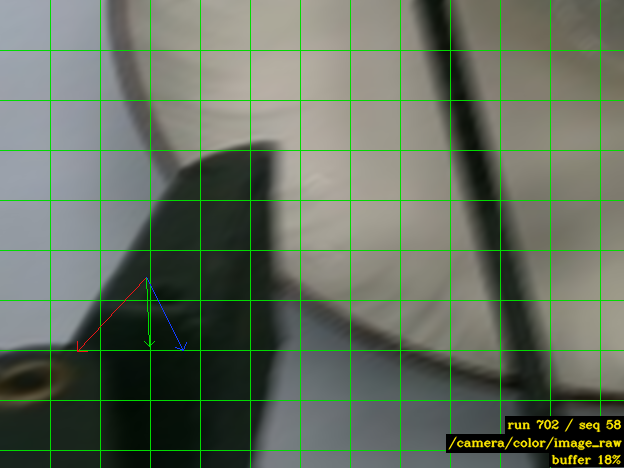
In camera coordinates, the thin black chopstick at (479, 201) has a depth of 5.5 inches.
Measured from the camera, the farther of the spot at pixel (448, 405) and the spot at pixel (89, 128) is the spot at pixel (89, 128).
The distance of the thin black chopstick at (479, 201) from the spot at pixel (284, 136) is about 2.1 inches.
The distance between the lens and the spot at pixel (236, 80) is 7.2 inches.
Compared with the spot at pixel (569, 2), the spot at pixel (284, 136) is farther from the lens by 1.9 inches.
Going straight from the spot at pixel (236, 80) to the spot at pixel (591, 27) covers 2.9 inches.
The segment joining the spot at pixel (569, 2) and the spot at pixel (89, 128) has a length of 4.2 inches.
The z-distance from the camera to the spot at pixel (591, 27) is 5.4 inches.
